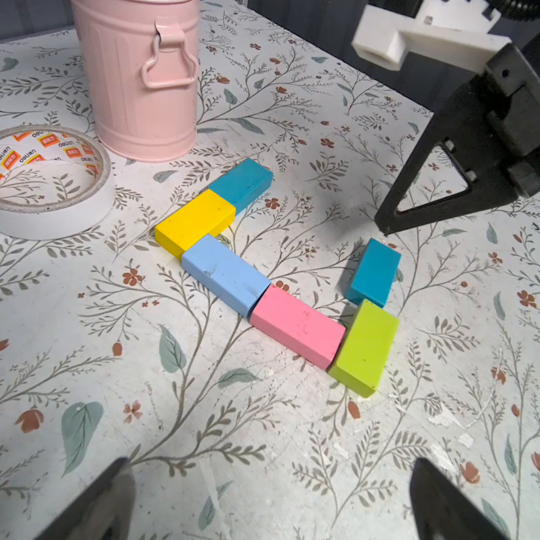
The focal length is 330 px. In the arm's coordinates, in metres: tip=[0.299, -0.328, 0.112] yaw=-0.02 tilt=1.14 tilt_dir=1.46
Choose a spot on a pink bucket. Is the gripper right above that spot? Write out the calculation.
Pink bucket: pixel (137, 34)
Going straight down, the gripper lands at: (232, 514)
Gap right in the image ≈ -0.093 m
Gap up in the image ≈ 0.246 m
Image right, in the arm's axes = (cos(yaw), sin(yaw)) = (cos(-0.02), sin(-0.02)) = (1.000, -0.020)
Image up, in the arm's axes = (-sin(yaw), cos(yaw)) = (0.020, 1.000)
Move = gap right × image right + gap up × image up = -0.093 × (1.000, -0.020) + 0.246 × (0.020, 1.000) = (-0.088, 0.248) m
Target = tip + move = (0.299, -0.328) + (-0.088, 0.248) = (0.211, -0.080) m
Length of the move = √((-0.088)² + 0.248²) = 0.263 m
Lined up (within 0.02 m)? 0.263 ≥ 0.02, so no
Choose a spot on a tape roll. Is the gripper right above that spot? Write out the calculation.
Tape roll: pixel (35, 172)
Going straight down, the gripper lands at: (232, 514)
Gap right in the image ≈ -0.173 m
Gap up in the image ≈ 0.212 m
Image right, in the arm's axes = (cos(yaw), sin(yaw)) = (cos(-0.02), sin(-0.02)) = (1.000, -0.020)
Image up, in the arm's axes = (-sin(yaw), cos(yaw)) = (0.020, 1.000)
Move = gap right × image right + gap up × image up = -0.173 × (1.000, -0.020) + 0.212 × (0.020, 1.000) = (-0.169, 0.215) m
Target = tip + move = (0.299, -0.328) + (-0.169, 0.215) = (0.130, -0.113) m
Length of the move = √((-0.169)² + 0.215²) = 0.273 m
Lined up (within 0.02 m)? 0.273 ≥ 0.02, so no
